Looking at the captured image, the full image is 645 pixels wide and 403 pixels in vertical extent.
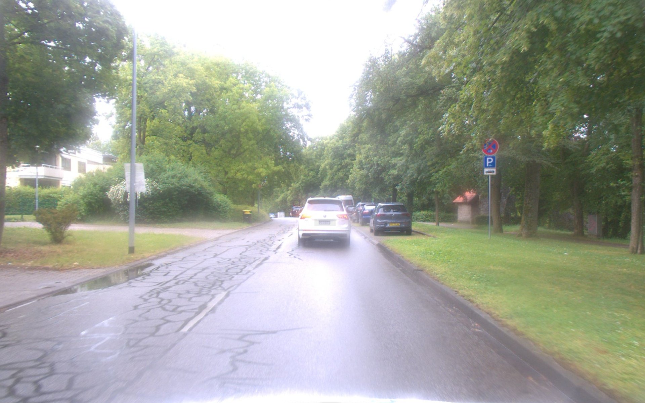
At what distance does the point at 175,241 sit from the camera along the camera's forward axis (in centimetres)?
2066

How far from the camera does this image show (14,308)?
8591 millimetres

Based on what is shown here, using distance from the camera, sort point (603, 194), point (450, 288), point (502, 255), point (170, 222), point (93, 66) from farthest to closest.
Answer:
point (170, 222)
point (603, 194)
point (93, 66)
point (502, 255)
point (450, 288)

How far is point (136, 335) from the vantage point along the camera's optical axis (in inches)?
243

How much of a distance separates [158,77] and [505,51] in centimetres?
3341

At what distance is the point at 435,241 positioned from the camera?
1822cm

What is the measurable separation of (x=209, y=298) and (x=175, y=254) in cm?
952

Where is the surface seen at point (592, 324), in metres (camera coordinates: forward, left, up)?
(5.95, -2.90, -1.32)

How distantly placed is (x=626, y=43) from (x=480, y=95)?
224 cm

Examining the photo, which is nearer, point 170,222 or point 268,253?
point 268,253

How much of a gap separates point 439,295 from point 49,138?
1268 centimetres

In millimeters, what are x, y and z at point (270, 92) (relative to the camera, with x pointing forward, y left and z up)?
(44132, 4636, 8172)

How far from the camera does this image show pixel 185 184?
32.8 metres

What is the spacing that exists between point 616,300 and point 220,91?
43194 millimetres

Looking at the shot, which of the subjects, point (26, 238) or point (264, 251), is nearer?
point (264, 251)

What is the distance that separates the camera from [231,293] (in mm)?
9074

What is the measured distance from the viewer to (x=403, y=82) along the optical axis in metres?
24.9

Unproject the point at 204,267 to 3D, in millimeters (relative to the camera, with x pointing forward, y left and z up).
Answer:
(13504, 3063, -1634)

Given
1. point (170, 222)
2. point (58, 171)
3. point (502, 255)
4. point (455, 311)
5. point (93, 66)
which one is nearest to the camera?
point (455, 311)

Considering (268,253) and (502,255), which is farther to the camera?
(268,253)

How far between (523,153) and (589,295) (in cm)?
1654

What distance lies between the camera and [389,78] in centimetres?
2470

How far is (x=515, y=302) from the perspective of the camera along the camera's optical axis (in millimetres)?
7089
